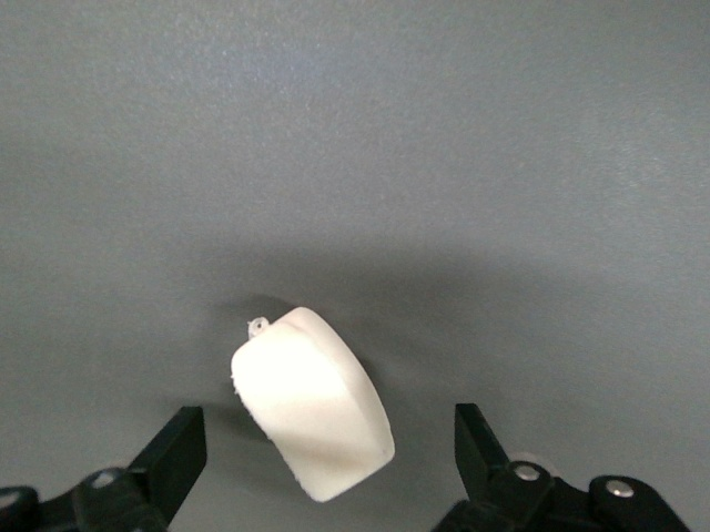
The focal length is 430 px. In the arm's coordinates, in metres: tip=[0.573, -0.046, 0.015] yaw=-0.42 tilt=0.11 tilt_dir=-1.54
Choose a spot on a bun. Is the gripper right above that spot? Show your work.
Bun: pixel (313, 417)
Going straight down, the gripper lands at: (331, 433)
Error right in the image: about -0.004 m
Error up in the image: about 0.022 m
Image right, in the arm's axes = (cos(yaw), sin(yaw)) = (cos(-0.42), sin(-0.42)) = (0.913, -0.408)
Image up, in the arm's axes = (-sin(yaw), cos(yaw)) = (0.408, 0.913)
Move = error right * image right + error up * image up = -0.004 * (0.913, -0.408) + 0.022 * (0.408, 0.913) = (0.005, 0.022) m
Target = tip + move = (0.573, -0.046) + (0.005, 0.022) = (0.578, -0.024) m
Length of the move = sqrt(0.005^2 + 0.022^2) = 0.023 m
Lined up (within 0.02 m)? 0.023 >= 0.02, so no
